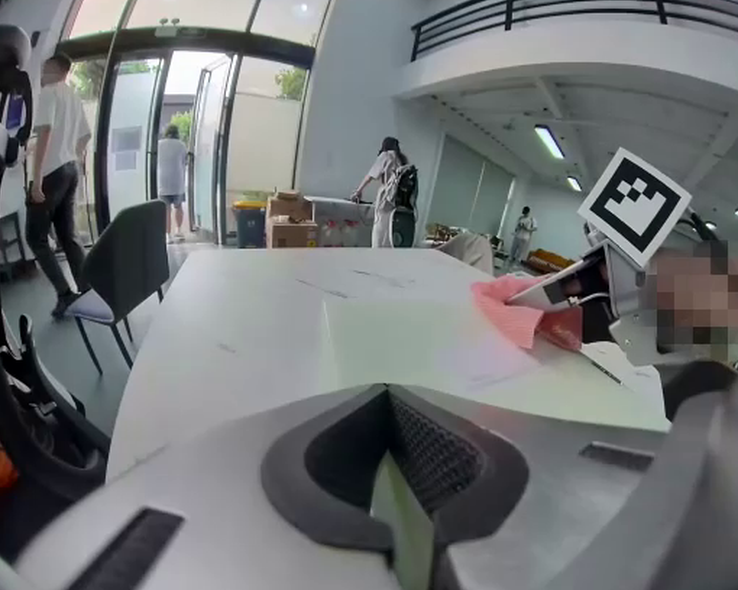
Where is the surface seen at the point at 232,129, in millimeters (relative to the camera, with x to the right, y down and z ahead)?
(-1727, -1995, 2053)

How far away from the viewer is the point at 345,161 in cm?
270.3

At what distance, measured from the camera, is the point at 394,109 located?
2.588 m

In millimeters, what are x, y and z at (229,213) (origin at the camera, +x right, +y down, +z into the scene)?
(-1868, -1054, 2551)

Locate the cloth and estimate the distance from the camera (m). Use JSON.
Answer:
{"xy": [520, 313], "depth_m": 0.211}

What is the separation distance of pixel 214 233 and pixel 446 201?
412.8 centimetres

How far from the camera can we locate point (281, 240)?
6.942 ft

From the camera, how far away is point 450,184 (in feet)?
12.923

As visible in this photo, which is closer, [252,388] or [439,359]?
[252,388]

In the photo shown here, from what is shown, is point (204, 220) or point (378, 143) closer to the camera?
point (204, 220)

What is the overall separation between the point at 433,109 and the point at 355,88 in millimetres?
1446

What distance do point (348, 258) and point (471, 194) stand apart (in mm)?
5021

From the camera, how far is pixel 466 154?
3.757 metres

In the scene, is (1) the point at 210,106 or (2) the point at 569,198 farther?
(2) the point at 569,198

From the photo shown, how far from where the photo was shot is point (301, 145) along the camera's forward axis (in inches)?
94.04

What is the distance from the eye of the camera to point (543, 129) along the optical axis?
1.904 m

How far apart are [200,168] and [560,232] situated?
7306 mm

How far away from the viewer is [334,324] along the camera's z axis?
27.6cm
